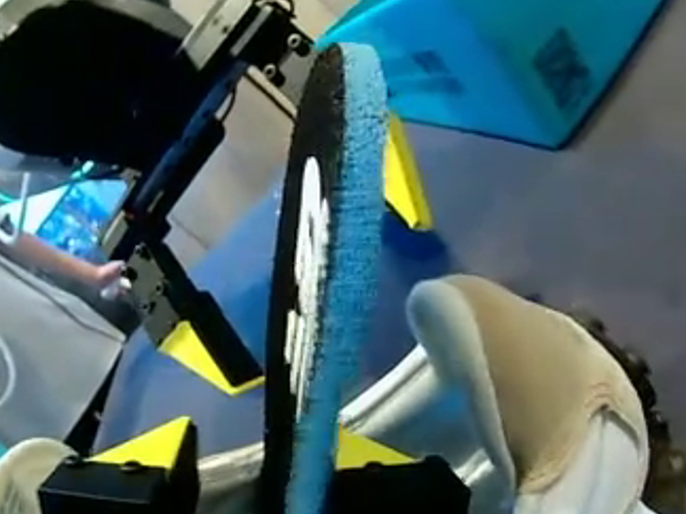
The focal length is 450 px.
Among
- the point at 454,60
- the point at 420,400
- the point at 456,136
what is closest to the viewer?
the point at 420,400

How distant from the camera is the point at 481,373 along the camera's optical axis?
0.078 meters

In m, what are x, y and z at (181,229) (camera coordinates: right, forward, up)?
(-0.768, 2.028, 0.133)

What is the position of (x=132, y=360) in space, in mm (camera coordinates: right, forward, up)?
(-373, 723, -190)

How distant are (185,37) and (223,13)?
0.025 metres

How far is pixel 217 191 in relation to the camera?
1.928 metres

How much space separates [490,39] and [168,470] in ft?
0.905

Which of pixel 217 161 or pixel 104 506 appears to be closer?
pixel 104 506

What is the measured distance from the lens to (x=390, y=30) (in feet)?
1.107

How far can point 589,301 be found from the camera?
195 millimetres

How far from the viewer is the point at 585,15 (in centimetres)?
25.1

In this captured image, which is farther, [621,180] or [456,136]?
[456,136]

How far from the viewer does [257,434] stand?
1.029ft

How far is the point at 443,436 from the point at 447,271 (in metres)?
0.176

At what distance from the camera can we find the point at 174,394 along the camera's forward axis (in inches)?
18.86

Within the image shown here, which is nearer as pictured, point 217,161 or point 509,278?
point 509,278

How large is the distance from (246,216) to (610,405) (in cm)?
76.5

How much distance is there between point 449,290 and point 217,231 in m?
2.059

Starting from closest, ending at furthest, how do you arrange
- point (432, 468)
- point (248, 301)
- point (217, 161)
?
point (432, 468) < point (248, 301) < point (217, 161)

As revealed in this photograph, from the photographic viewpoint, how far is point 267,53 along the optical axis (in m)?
0.148

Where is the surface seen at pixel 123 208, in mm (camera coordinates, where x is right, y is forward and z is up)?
(-97, 182, 22)

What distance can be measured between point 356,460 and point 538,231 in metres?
0.205

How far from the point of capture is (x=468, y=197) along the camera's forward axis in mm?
329
